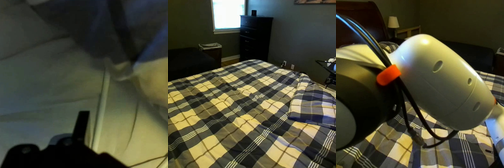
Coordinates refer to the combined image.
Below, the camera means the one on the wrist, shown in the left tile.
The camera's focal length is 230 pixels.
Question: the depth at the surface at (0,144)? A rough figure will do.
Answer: Approximately 322 millimetres.

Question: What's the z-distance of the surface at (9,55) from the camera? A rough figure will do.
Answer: Approximately 283 millimetres.

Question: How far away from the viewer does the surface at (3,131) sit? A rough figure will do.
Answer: Approximately 313 millimetres.

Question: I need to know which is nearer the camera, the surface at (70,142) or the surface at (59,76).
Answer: The surface at (70,142).

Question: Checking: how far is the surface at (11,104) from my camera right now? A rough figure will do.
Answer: Approximately 298 millimetres.

